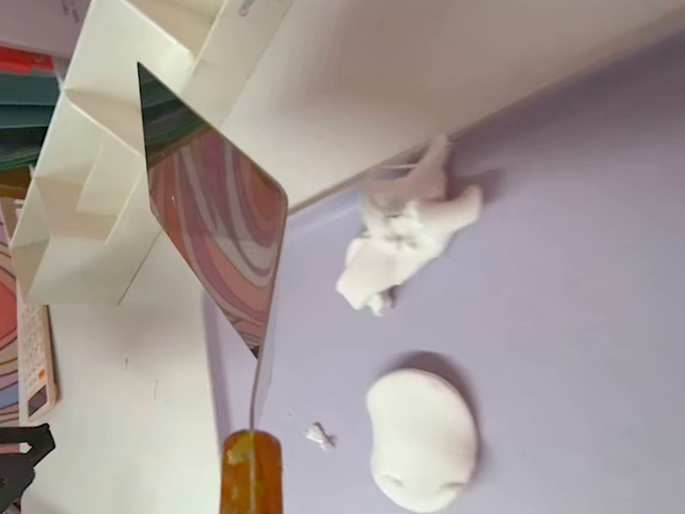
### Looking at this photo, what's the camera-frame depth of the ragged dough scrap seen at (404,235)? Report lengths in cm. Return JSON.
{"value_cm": 27.7}

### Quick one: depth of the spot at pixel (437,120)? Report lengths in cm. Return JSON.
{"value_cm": 28.2}

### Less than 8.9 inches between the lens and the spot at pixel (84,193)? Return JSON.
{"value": false}

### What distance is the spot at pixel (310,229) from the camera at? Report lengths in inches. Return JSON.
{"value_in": 13.0}

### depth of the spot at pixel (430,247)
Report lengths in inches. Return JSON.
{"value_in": 10.7}

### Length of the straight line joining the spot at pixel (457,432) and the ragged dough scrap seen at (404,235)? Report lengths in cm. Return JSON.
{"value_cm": 9.3}

